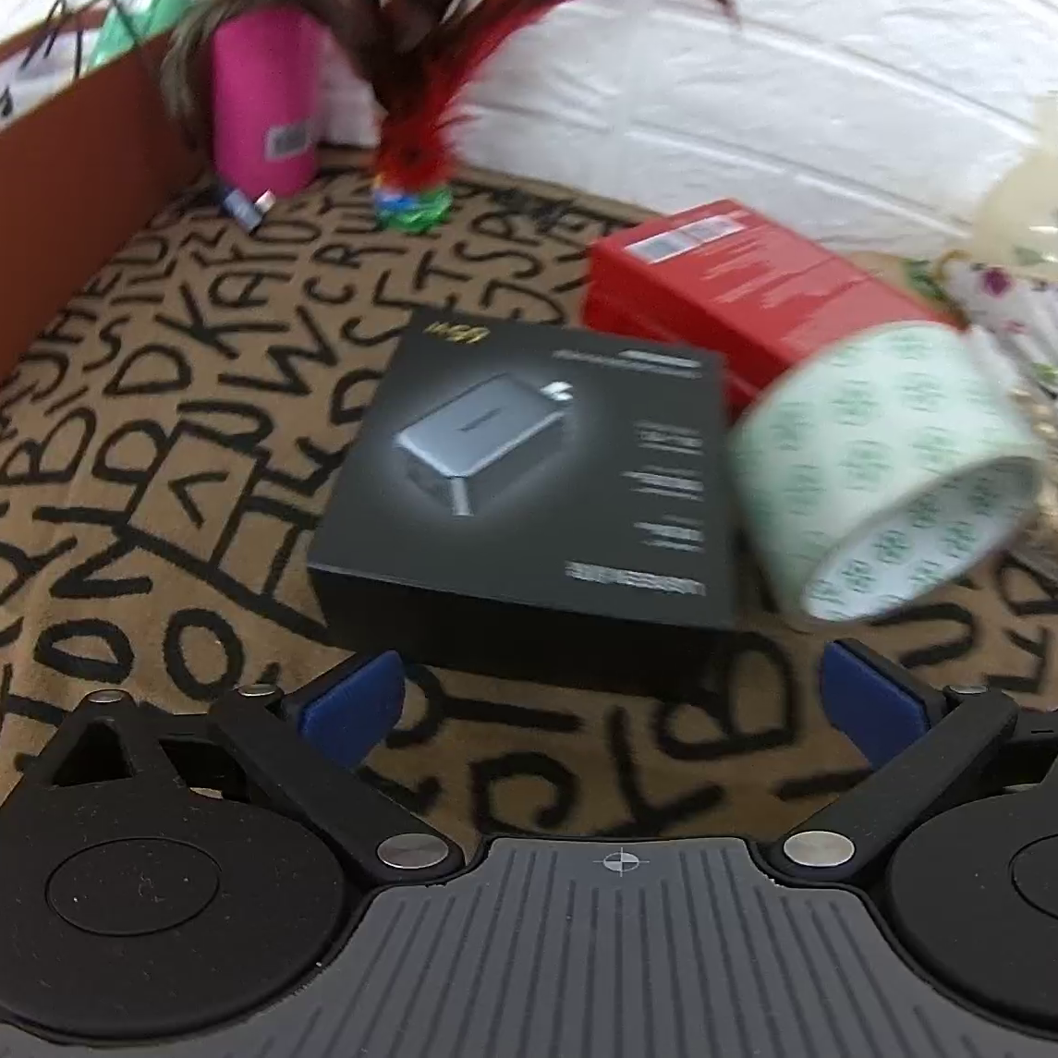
To get the black charger box seen at [529, 513] over to the brown container seen at [81, 151], would it have to go right or left in the image?
left
Would the black charger box seen at [529, 513] be narrow enough for fingers opened to 20cm? Reply YES or NO.
YES
Given that the black charger box seen at [529, 513] won't move, must the red box seen at [713, 275] go left or right to reach it?
left
Seen from the camera, does the red box seen at [713, 275] have to move closer or farther to get over to the black charger box seen at [529, 513]?
closer
Considering only the image's vertical axis, to reach the black charger box seen at [529, 513], which way does the red box seen at [713, 275] need to move?
down
Assuming the brown container seen at [81, 151] stays put, should the black charger box seen at [529, 513] be carried down or up in the picture to reach it?
up
